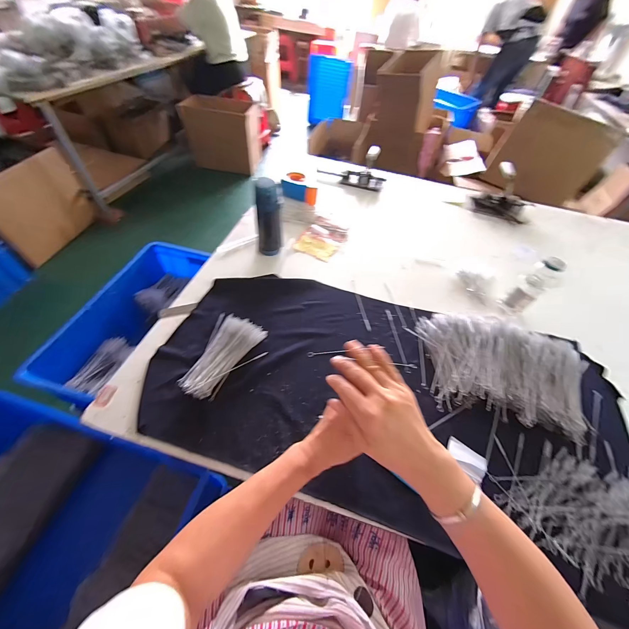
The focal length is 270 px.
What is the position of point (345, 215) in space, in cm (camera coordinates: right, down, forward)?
(10.1, -32.5, 89.3)

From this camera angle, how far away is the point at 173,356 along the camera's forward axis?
0.546 metres

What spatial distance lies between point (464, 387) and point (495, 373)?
0.073m

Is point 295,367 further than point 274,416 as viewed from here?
Yes

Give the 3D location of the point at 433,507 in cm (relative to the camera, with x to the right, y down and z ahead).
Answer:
(12.3, 19.9, 28.1)

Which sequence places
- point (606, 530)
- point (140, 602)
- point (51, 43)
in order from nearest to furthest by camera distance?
point (140, 602), point (606, 530), point (51, 43)

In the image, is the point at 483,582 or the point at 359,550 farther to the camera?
the point at 359,550

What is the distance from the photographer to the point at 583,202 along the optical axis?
1732 millimetres

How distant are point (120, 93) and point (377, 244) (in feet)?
6.812

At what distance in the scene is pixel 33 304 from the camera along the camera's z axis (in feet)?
4.640

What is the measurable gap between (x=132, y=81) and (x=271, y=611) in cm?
267.2

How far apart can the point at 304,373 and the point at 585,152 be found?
2002 millimetres

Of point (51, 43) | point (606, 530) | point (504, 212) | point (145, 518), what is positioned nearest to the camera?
point (606, 530)

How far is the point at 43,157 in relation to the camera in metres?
1.215

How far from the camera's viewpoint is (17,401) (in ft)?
2.359

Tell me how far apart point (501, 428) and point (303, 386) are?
383 millimetres

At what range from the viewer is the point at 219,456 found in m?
0.452

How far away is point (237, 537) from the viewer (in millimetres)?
308

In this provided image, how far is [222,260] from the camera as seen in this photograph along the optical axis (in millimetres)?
714

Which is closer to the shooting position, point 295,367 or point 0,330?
point 295,367

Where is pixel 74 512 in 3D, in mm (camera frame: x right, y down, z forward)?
(-641, 529, 726)

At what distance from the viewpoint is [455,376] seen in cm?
54.9

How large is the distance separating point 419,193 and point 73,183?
1673 mm
